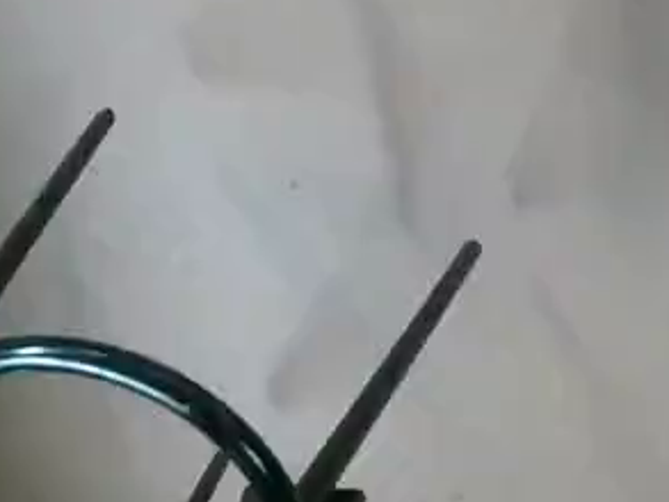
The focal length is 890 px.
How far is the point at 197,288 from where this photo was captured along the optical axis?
12.08 inches

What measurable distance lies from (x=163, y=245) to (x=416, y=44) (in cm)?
11.0

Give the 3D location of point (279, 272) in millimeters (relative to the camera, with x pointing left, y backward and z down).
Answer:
(18, -299, 7)

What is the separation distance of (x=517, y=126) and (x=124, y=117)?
0.420 ft

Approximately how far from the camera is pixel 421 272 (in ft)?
0.946

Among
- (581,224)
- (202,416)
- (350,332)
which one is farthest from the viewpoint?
(350,332)

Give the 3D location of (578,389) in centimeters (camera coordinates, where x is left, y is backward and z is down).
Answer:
(-8.0, -28.9, 4.5)

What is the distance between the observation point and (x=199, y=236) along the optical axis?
11.84 inches

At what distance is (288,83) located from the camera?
27.9 cm

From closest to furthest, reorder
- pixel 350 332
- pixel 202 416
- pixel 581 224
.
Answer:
pixel 202 416
pixel 581 224
pixel 350 332

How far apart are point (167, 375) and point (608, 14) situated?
7.06 inches

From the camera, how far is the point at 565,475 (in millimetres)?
300

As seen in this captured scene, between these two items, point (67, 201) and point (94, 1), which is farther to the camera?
point (67, 201)

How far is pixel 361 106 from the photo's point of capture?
276 millimetres

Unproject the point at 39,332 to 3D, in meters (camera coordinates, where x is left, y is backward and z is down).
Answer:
(0.107, -0.326, 0.029)

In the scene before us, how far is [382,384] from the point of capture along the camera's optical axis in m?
0.273

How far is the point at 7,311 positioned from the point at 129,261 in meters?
0.054

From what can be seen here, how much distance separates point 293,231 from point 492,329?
0.239 feet

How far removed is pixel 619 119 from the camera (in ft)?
0.857

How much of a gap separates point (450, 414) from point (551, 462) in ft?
0.123

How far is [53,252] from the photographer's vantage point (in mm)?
314

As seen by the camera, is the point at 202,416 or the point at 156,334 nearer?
the point at 202,416
